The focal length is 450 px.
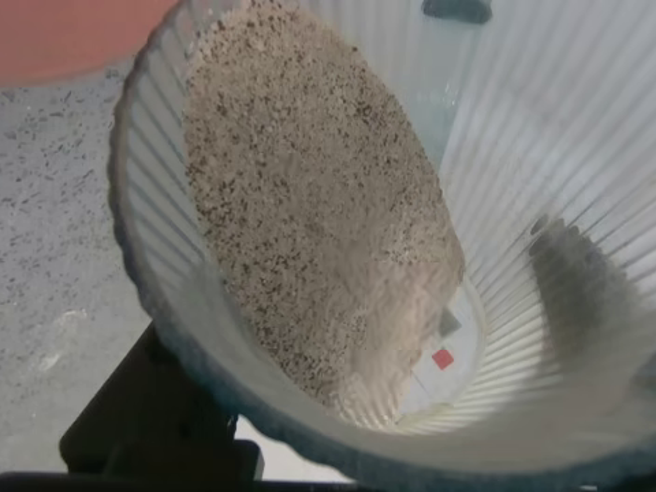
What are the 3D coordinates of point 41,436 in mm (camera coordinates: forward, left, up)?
(376, 232, -155)

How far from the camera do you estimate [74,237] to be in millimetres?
250

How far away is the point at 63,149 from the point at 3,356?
13.5 cm

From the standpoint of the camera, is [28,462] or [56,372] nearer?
[56,372]

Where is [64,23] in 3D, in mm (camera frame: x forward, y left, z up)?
(92, 52, 44)

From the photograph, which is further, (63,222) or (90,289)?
(90,289)

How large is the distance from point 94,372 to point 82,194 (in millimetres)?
216

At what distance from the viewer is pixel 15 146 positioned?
18.3 cm

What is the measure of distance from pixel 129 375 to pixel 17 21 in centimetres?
6.8

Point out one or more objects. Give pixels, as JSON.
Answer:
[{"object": "cup", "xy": [612, 205]}]

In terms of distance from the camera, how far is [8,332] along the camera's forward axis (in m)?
0.253

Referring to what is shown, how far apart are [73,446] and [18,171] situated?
16.3 cm

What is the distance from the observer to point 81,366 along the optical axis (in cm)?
35.7

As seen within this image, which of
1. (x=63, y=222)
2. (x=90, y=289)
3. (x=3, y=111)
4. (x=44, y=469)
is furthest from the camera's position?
(x=44, y=469)

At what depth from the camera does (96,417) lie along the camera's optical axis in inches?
2.88

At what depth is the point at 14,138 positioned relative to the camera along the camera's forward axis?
180 mm

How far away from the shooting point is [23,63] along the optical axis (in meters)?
0.086

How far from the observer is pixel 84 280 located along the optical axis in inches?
11.18
